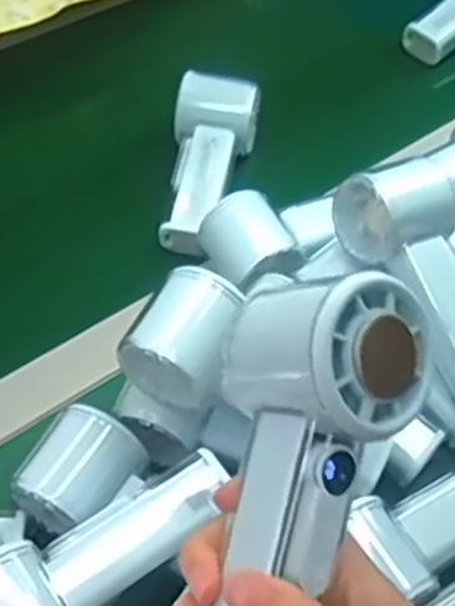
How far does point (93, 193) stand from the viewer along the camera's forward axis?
3.102 feet

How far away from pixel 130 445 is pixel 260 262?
0.512 feet

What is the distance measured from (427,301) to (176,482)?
0.184m

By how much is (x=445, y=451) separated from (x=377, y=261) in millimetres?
127

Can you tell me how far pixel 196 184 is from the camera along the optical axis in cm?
63.0

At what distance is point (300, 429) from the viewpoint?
0.932ft

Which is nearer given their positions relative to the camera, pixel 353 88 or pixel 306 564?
pixel 306 564

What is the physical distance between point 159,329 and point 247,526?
16.0 centimetres

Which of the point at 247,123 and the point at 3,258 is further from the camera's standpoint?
the point at 3,258

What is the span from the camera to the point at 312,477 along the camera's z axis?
0.905 ft

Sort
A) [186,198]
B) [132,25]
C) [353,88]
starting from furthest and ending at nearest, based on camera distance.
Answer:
[353,88], [132,25], [186,198]

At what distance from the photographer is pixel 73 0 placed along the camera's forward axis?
27.16 inches

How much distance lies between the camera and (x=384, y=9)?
1.088 metres

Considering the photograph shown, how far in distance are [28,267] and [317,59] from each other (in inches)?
19.43

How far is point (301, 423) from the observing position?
0.932 feet

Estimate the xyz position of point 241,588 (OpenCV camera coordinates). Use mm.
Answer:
(4, 89, 258)

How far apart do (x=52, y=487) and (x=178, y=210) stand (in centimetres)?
24.7

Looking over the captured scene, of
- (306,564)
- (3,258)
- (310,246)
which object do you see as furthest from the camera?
(3,258)

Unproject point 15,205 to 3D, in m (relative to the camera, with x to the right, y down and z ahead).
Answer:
(-0.229, -0.105, 0.920)

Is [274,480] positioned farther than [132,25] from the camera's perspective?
No

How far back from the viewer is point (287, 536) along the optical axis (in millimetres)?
274

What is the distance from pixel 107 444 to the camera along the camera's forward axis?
451 millimetres

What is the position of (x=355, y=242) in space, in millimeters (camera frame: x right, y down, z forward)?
(80, -38, 518)
